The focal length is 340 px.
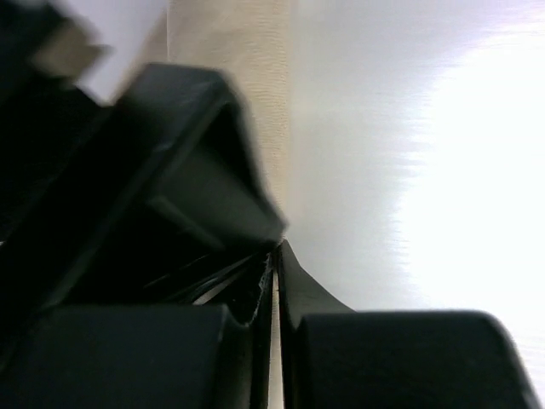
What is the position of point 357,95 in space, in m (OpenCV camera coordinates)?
(0.031, -0.043, 0.130)

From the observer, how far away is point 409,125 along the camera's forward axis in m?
0.13

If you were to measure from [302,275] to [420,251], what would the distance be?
0.06m

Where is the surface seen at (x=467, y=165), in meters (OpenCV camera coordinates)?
(0.073, -0.015, 0.126)

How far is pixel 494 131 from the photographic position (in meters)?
0.12

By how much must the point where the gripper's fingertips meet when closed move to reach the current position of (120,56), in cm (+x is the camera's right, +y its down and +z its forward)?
(-6.9, -8.6, 0.0)

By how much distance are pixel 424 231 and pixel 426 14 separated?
81mm

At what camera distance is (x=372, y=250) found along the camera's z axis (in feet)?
0.47

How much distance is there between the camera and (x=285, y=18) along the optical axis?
0.419 ft

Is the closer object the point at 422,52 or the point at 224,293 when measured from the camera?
the point at 224,293

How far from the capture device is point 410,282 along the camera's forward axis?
0.466 ft

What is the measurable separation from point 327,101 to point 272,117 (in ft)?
0.07

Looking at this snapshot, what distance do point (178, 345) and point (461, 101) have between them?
0.423ft

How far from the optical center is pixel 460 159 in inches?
4.97

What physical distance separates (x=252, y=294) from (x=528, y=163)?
0.11 meters

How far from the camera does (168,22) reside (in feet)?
0.45

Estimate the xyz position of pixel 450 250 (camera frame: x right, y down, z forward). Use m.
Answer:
(0.070, 0.018, 0.135)

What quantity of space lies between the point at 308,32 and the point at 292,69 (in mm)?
15

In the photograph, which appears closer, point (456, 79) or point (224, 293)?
point (224, 293)

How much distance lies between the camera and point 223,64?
0.435 ft

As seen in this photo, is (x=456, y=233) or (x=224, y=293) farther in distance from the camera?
(x=456, y=233)

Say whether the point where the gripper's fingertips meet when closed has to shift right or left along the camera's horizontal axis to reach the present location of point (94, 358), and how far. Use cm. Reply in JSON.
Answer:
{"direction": "left", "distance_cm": 1.6}

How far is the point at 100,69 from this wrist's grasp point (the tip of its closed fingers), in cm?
11.5

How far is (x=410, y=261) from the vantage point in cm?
14.0
